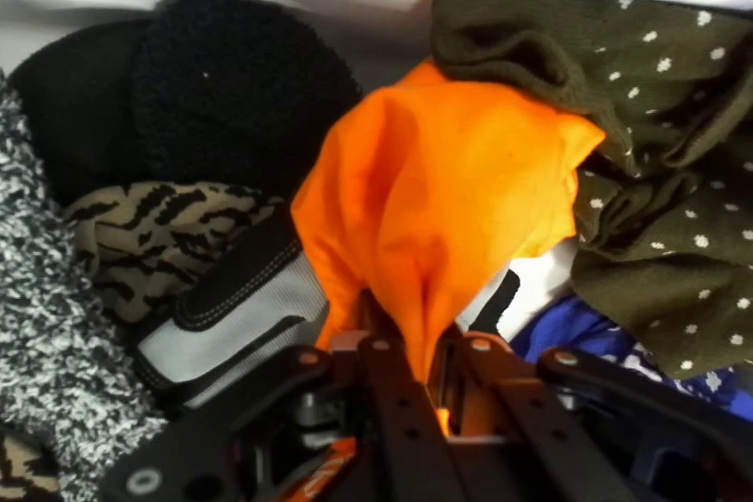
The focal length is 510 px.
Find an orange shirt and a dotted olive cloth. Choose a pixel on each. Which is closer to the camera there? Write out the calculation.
Orange shirt: at (438, 192), depth ≈ 12.5 cm
Dotted olive cloth: at (639, 63), depth ≈ 16.0 cm
Compare the depths: 12.5 < 16.0
Closer: orange shirt
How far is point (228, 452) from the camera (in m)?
0.095
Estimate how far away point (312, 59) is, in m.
0.168
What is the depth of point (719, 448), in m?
0.094
